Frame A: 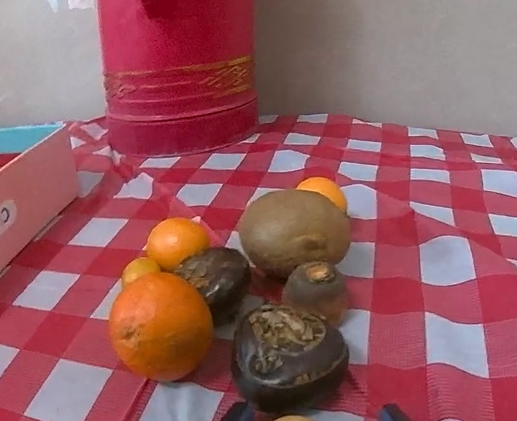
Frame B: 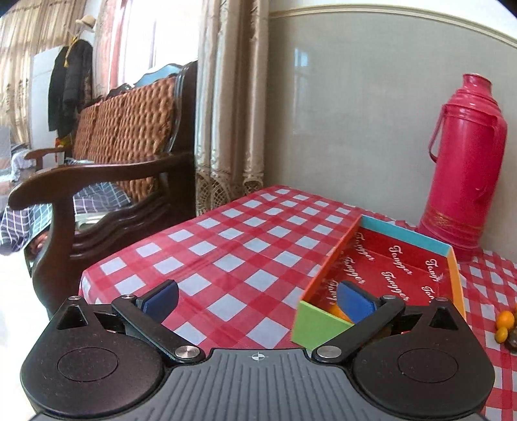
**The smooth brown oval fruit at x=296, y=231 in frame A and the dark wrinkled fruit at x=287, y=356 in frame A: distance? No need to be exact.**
7 centimetres

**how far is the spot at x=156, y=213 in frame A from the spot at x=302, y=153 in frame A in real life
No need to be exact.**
14 centimetres

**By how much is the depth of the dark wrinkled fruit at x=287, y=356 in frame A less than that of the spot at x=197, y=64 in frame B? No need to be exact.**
50 centimetres

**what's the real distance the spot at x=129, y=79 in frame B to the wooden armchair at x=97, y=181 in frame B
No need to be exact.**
129 centimetres

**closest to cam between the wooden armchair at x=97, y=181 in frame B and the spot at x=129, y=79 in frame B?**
The wooden armchair at x=97, y=181 in frame B

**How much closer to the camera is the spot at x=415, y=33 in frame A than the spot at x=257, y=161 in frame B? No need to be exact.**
23 centimetres

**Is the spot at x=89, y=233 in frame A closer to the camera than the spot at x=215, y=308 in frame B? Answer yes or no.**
No

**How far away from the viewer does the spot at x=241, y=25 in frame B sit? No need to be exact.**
52 centimetres

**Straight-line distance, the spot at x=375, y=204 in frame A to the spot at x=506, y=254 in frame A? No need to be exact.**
9 centimetres

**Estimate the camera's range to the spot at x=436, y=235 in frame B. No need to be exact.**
38 centimetres

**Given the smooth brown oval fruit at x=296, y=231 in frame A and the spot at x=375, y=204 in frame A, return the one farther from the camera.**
The spot at x=375, y=204 in frame A

